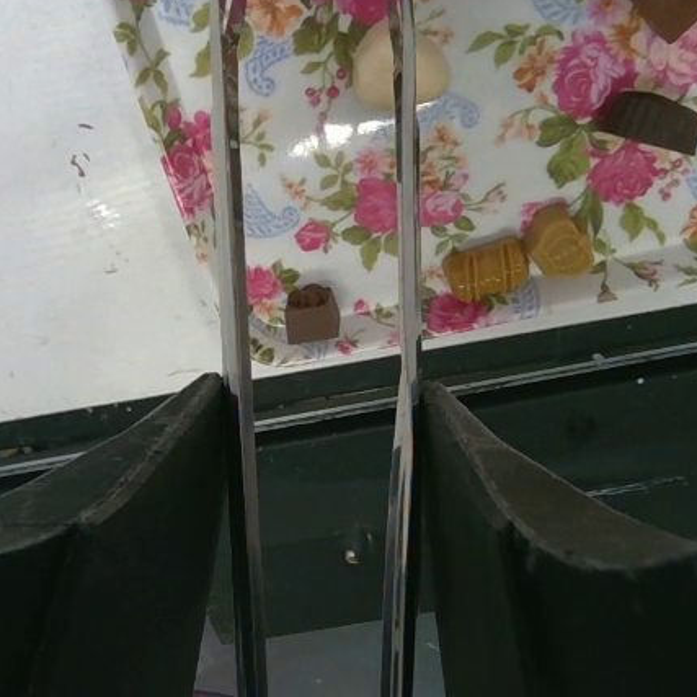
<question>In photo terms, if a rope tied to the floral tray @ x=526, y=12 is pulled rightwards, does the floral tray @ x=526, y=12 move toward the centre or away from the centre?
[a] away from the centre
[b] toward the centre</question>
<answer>[a]</answer>
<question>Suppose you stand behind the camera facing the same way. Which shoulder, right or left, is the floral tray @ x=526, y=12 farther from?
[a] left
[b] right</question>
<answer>[a]</answer>
